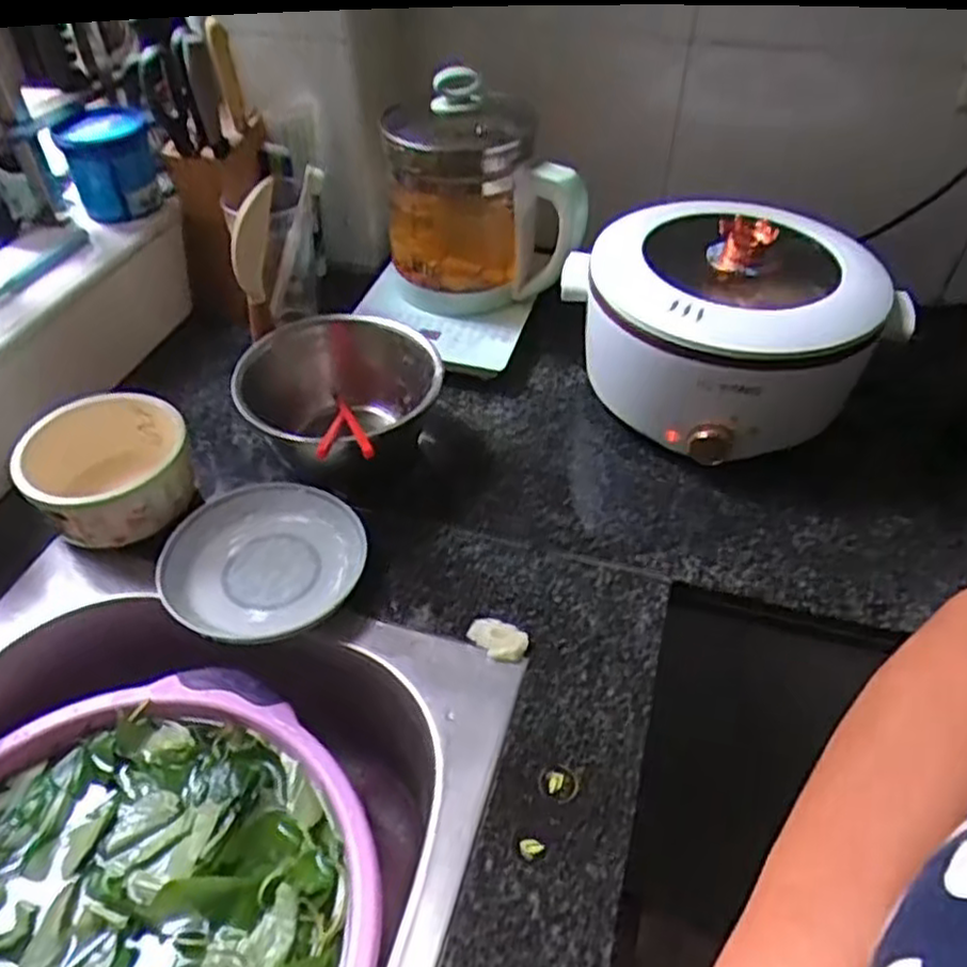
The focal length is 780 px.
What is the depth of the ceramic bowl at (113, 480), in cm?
63.4
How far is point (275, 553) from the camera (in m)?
0.598
